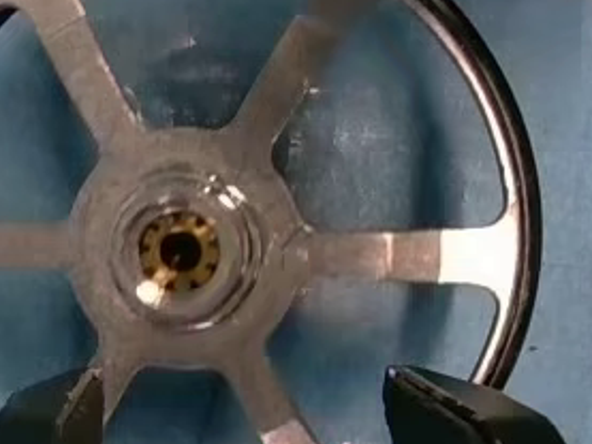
Calculate the distance from the spoked rotor seen at (x=182, y=248) to the spot at (x=548, y=65). Measure in centimeters. A rough figure will do. Don't use digits.
Answer: six centimetres
Calculate the distance from the spot at (x=533, y=167) to the spot at (x=163, y=195). Measure in centimeters. A rough figure will do. Don't use digits.
Answer: six centimetres
Calculate the distance from the spot at (x=524, y=11) to the spot at (x=539, y=75). Measure in centimeters. A rough figure will do. Don't use digits.
Answer: one centimetre
